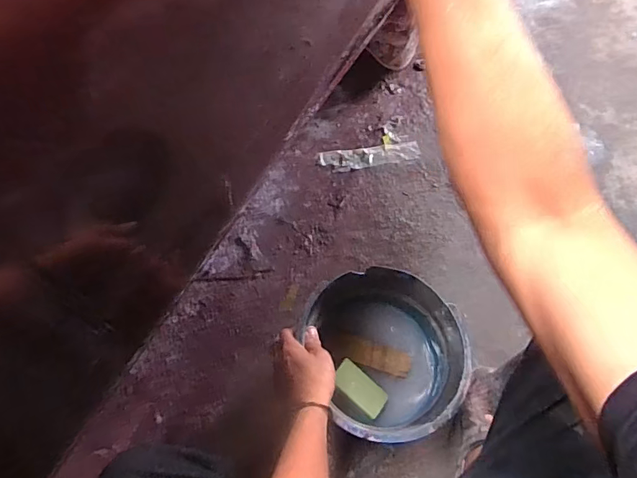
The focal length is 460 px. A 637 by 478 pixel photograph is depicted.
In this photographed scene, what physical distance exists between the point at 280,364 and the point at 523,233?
0.480 meters

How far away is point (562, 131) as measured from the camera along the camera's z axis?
0.282 meters

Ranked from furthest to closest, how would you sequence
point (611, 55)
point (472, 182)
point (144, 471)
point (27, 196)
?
point (611, 55) > point (144, 471) > point (27, 196) > point (472, 182)

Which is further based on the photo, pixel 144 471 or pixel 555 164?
pixel 144 471

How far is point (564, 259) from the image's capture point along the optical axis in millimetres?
273

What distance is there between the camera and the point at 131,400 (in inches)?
33.92

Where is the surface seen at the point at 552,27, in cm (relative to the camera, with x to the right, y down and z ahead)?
(66.0, -59.7, 128.7)

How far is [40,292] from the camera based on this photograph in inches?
18.08

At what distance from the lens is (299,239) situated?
3.355 feet

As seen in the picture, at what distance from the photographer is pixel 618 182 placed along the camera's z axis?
1.073 m

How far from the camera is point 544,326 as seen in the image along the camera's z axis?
276 mm

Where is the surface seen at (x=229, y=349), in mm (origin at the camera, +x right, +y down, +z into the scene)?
(-179, 221, 917)

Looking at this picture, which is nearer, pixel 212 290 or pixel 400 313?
pixel 400 313

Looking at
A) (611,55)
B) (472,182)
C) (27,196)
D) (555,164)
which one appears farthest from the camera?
(611,55)

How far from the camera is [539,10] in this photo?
4.329 ft

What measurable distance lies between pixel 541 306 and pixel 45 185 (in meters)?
0.446

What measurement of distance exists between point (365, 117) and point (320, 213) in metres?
0.308

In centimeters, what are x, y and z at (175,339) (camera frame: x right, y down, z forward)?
(-28.8, 20.3, 92.2)

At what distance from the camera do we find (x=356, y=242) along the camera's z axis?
1024mm

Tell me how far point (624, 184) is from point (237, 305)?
933 mm

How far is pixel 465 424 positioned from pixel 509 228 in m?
0.610

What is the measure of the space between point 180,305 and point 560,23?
50.02 inches

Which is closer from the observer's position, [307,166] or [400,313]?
[400,313]
